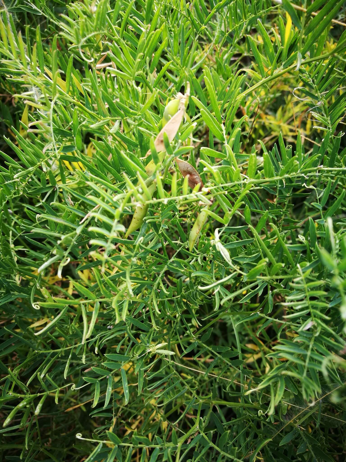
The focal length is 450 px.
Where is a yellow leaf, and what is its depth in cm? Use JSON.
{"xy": [287, 28], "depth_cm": 20.4}
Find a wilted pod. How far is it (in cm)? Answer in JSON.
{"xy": [197, 228], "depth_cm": 20.5}
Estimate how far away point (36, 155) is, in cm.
23.5
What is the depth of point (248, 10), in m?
0.248
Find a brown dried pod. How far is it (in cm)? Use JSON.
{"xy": [190, 172], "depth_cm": 20.8}
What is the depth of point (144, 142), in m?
0.216
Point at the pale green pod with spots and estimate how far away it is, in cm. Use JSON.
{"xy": [139, 213], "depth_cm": 19.3}
